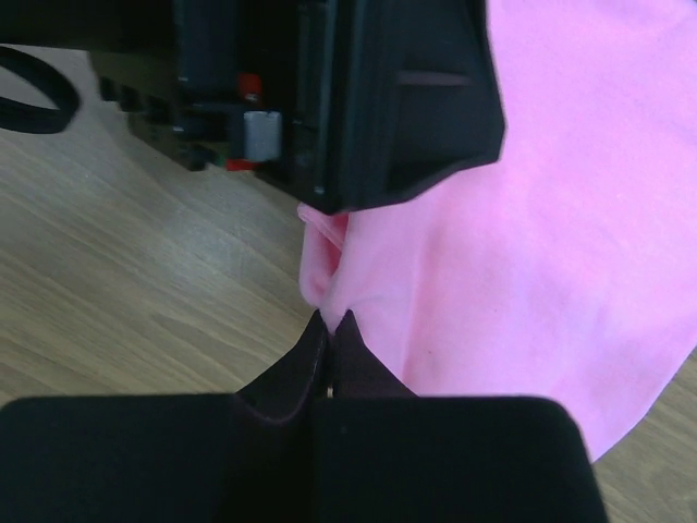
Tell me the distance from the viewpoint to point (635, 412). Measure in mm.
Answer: 219
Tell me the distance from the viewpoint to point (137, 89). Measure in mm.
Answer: 93
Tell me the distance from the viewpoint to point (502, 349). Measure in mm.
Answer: 204
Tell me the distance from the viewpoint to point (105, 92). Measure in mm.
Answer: 114
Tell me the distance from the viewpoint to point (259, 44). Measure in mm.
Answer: 84
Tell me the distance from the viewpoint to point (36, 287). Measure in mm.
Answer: 200
